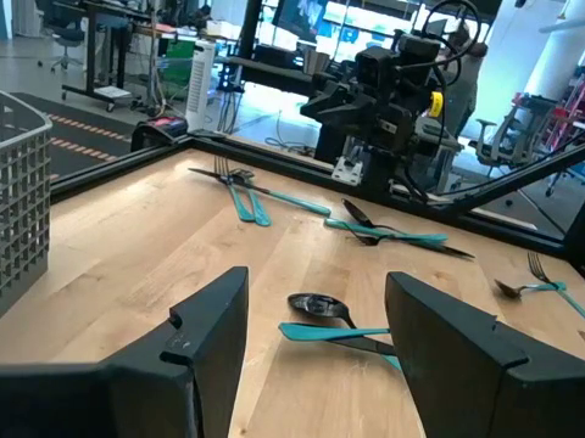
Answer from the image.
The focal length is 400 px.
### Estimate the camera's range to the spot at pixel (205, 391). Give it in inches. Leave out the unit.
2.5

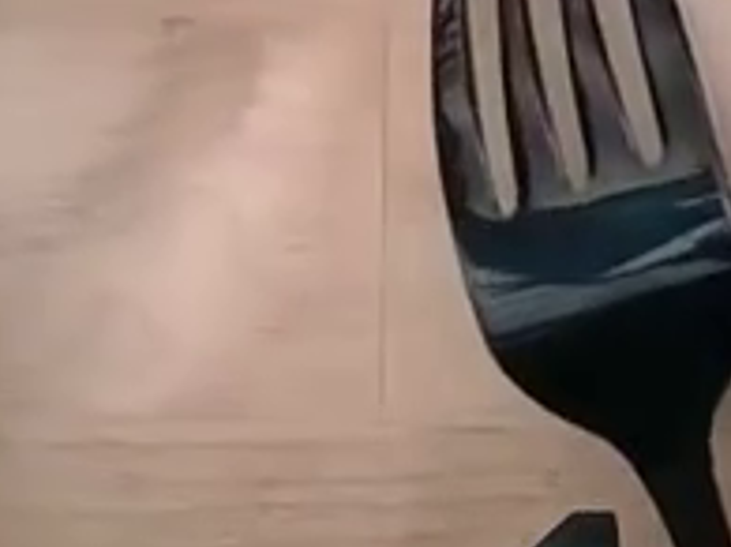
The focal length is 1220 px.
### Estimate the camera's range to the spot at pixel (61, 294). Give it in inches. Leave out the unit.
6.0

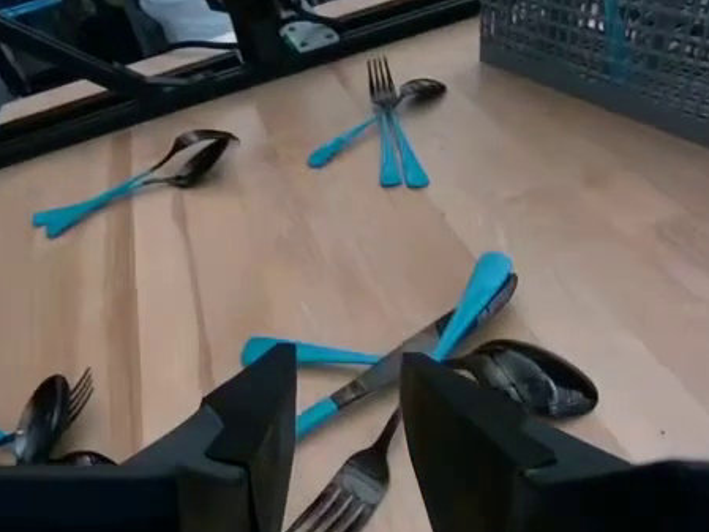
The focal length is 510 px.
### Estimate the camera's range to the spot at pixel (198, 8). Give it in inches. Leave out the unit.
65.9

